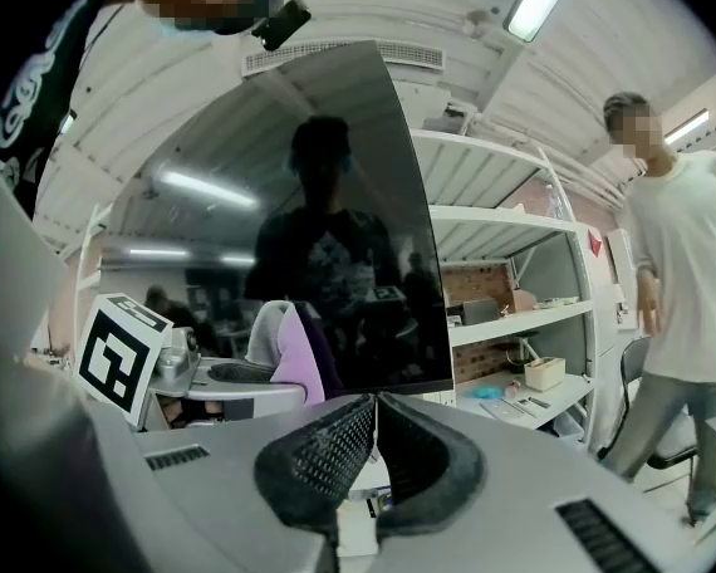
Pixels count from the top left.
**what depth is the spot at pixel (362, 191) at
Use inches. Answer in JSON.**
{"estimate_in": 9.5}

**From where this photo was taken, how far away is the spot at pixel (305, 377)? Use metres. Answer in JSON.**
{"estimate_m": 0.174}

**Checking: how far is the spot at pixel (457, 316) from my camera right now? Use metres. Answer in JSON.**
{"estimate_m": 0.668}

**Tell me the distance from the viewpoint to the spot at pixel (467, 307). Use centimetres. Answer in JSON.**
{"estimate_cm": 63.3}

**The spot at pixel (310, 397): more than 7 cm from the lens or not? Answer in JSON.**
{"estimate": true}

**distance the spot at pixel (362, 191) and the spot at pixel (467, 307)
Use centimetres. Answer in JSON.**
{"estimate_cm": 59.8}

